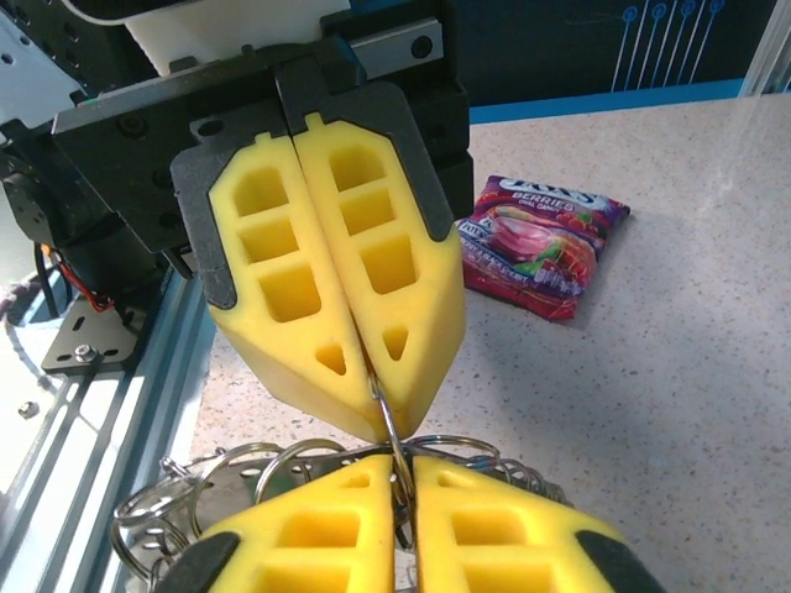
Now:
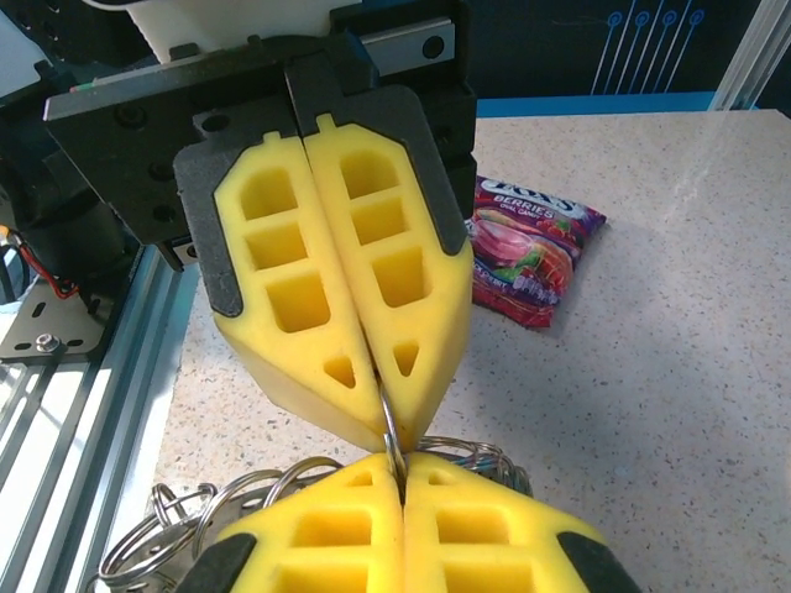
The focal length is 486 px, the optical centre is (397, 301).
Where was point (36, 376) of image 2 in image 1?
[76, 385]
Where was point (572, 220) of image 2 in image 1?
[594, 212]
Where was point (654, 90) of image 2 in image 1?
[678, 82]
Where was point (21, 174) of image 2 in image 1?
[58, 194]
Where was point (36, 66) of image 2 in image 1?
[71, 95]
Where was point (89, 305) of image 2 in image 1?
[124, 317]
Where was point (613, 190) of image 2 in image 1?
[637, 182]
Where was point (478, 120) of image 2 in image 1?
[497, 124]
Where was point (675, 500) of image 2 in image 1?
[716, 490]
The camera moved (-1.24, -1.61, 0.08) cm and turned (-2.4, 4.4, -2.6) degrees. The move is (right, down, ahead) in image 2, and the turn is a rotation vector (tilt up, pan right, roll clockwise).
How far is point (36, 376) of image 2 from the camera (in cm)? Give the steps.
Match in image 1: (76, 385)
Lens distortion: small
Without the rotation = (76, 385) rotated by (2.4, -4.4, 2.6) degrees = (18, 352)
Disparity in y = 352 - 376 = -24 px
Pixels from centre = 352 - 301 = 51 px
Depth = (focal length * move down - pixels from centre * move ahead) / disparity = (486 * (-1.61) - 51 * 0.08) / (-24) = (-782.46 - 4.08) / (-24) = -786.54 / (-24) = 32.8 cm
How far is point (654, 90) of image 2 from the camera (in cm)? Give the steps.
Match in image 1: (678, 82)
Lens distortion: small
Without the rotation = (678, 82) rotated by (2.4, -4.4, 2.6) degrees = (645, 79)
Disparity in y = 79 - 90 = -11 px
Pixels from centre = 79 - 301 = -222 px
Depth = (focal length * move down - pixels from centre * move ahead) / disparity = (486 * (-1.61) - (-222) * 0.08) / (-11) = (-782.46 - (-17.76)) / (-11) = -764.7 / (-11) = 69.5 cm
